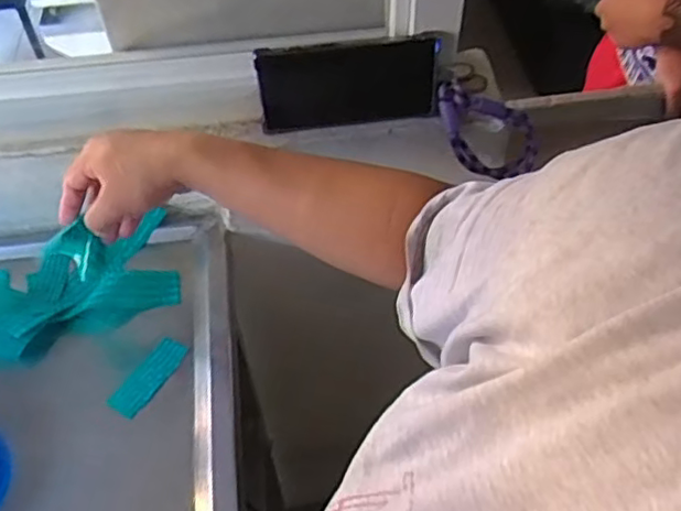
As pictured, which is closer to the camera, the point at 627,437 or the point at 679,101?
the point at 627,437

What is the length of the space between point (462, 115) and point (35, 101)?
0.404 metres

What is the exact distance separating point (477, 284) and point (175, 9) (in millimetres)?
473

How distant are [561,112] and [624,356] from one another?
66.9cm

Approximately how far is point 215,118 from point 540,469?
524 millimetres

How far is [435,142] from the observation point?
2.214ft

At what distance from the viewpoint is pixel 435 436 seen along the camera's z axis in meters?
0.264

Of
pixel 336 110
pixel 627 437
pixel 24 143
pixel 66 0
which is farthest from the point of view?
pixel 66 0

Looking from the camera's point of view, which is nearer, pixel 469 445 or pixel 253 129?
pixel 469 445

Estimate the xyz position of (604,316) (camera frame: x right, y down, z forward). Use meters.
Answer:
(0.091, 0.021, 0.236)

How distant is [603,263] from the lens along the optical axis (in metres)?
0.242

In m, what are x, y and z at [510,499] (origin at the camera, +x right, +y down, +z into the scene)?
(0.056, 0.080, 0.225)

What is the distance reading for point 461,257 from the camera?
373 millimetres

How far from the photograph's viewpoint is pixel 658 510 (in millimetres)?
191

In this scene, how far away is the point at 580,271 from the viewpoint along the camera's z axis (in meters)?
0.249

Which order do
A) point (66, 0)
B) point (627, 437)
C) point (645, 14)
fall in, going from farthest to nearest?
1. point (66, 0)
2. point (645, 14)
3. point (627, 437)

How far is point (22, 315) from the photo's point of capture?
0.662 metres

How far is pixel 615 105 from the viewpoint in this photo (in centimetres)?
83.2

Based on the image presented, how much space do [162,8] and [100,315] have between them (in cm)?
30.5

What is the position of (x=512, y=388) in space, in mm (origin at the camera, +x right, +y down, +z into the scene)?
(61, 47, 240)

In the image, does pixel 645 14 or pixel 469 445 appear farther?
pixel 645 14

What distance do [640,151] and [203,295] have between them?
0.523 metres

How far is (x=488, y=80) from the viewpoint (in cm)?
69.7
